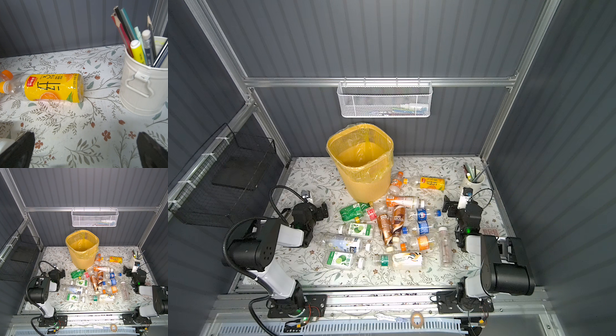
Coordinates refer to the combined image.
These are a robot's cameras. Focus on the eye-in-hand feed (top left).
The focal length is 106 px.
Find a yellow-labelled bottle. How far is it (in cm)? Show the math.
Pixel: (52, 87)
Edge pixels: (41, 74), (41, 99)
Span in the image = 99 − 74 = 25 px
True span ≈ 5.4 cm
Distance = focal length × true span / span in the image = 106 × 5.4 / 25 = 22.9 cm
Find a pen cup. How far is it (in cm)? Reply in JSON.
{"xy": [144, 91], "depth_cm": 16.8}
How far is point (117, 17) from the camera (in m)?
0.152
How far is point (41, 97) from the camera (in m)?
0.234
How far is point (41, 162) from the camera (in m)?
0.179
